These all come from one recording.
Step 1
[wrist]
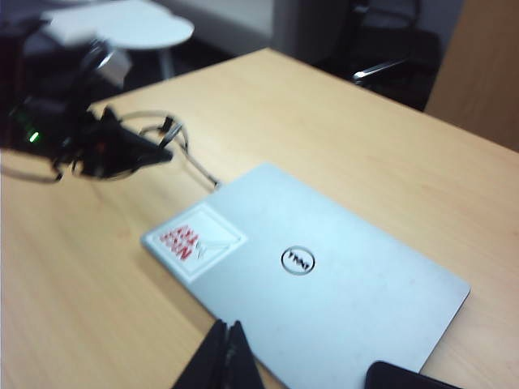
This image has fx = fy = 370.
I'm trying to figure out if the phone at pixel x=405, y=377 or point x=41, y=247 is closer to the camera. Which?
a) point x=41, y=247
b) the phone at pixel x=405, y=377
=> b) the phone at pixel x=405, y=377
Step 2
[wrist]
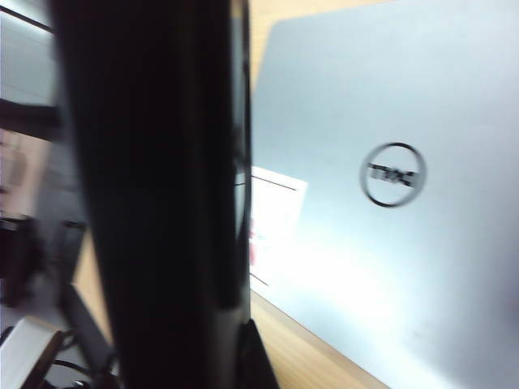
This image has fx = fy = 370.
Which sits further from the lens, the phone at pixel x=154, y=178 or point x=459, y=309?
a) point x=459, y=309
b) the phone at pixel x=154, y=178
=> a) point x=459, y=309
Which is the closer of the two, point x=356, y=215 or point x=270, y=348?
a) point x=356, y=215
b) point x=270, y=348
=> a) point x=356, y=215
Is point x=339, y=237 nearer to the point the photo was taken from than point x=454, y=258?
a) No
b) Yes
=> a) No
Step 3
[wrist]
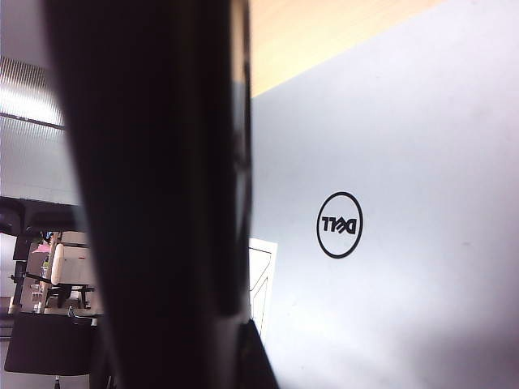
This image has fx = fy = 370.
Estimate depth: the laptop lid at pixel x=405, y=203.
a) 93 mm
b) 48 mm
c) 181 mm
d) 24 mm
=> c) 181 mm
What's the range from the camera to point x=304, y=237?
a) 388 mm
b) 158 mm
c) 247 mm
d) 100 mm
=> c) 247 mm
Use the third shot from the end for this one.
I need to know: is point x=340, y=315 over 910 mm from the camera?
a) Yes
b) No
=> b) No
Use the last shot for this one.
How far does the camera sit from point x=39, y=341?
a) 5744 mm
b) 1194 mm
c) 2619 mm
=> c) 2619 mm
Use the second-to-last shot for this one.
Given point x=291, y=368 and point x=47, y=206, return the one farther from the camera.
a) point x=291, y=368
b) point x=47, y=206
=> b) point x=47, y=206
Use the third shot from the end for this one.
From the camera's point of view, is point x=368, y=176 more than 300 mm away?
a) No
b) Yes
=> b) Yes
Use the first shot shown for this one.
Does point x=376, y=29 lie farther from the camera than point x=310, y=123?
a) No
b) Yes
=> b) Yes
